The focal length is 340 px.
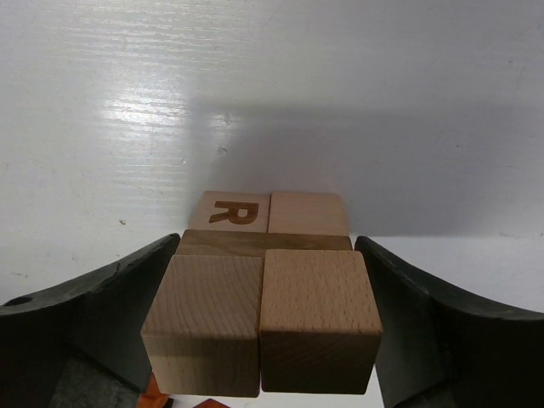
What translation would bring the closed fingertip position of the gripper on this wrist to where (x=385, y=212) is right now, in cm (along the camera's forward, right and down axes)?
(0.1, 5.3, -1.4)

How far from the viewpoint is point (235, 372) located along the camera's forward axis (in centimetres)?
9.0

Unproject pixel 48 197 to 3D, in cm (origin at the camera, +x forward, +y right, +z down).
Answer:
(15.1, -10.5, -0.2)

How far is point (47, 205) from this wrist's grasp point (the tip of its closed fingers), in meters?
0.10

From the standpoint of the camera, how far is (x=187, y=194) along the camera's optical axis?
0.486ft

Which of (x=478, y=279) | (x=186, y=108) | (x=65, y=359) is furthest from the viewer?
(x=478, y=279)

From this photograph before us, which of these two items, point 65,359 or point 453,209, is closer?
point 65,359

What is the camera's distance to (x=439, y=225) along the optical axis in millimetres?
154

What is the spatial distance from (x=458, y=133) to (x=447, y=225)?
4.6 cm

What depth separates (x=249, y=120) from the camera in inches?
5.05

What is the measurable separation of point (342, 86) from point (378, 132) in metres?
0.02

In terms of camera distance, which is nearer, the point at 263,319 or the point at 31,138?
the point at 263,319

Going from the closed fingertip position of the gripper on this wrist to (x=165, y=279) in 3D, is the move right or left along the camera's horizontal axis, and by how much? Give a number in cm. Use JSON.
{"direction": "left", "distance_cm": 2.8}

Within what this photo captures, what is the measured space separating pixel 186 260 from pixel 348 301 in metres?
0.05

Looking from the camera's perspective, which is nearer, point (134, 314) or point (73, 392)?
point (73, 392)

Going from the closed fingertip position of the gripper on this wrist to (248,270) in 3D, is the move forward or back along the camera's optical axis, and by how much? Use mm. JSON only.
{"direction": "back", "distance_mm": 51}

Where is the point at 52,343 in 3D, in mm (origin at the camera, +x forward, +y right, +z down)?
(68, -47, 29)

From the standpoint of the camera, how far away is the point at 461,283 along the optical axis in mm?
174

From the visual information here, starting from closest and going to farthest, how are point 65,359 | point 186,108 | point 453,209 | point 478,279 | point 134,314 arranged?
point 65,359, point 134,314, point 186,108, point 453,209, point 478,279

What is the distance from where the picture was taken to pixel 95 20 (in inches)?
4.35

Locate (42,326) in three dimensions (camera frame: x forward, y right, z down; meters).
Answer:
(0.065, -0.047, 0.025)

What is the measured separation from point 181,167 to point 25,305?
0.260 ft

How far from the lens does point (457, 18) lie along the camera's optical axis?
0.352ft

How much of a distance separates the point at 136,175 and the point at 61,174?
3.3 centimetres

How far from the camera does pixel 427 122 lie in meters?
0.13

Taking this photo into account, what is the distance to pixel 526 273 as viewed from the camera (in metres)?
0.17

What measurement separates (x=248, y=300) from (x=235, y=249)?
0.03m
